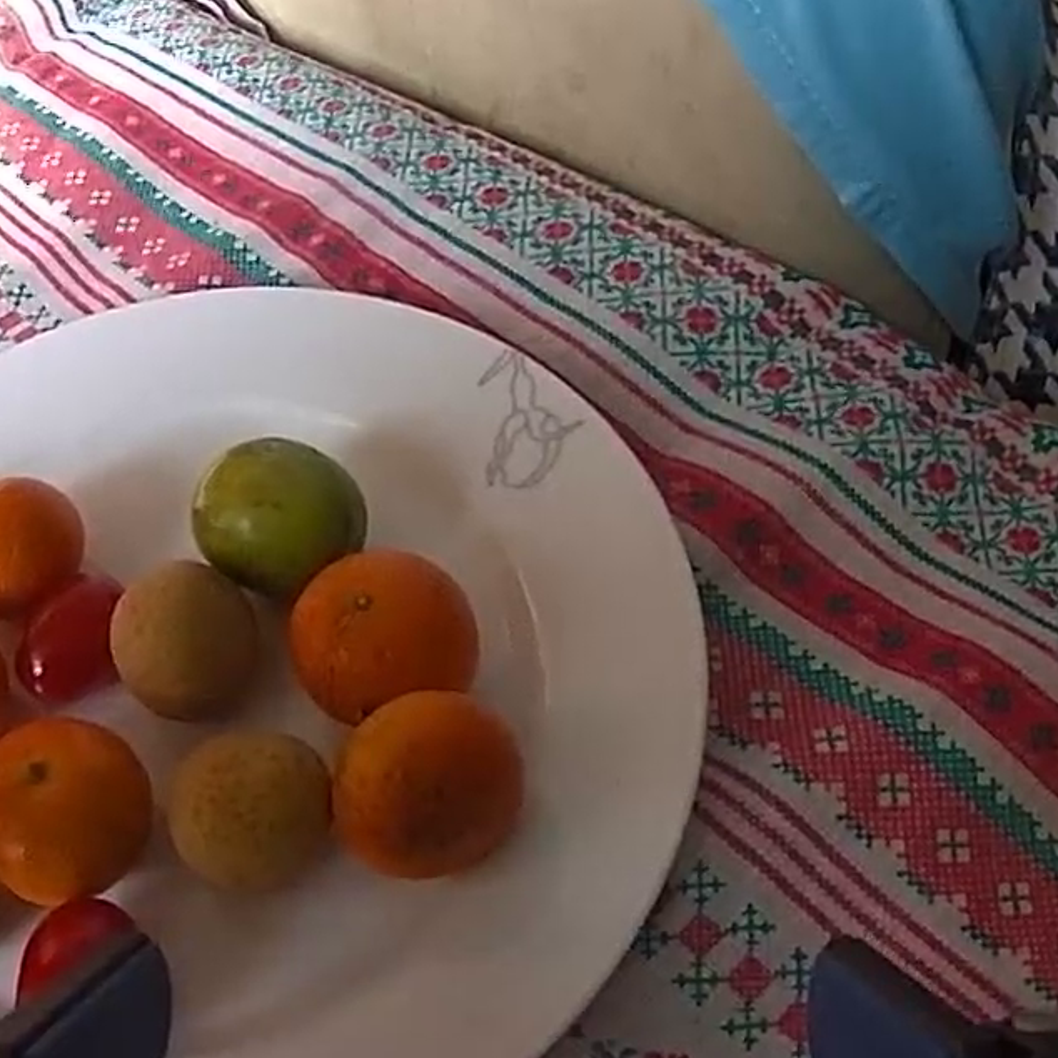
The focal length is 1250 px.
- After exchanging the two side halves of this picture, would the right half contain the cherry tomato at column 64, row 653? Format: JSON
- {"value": "yes"}
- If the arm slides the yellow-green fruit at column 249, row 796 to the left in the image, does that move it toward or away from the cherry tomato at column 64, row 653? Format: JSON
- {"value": "toward"}
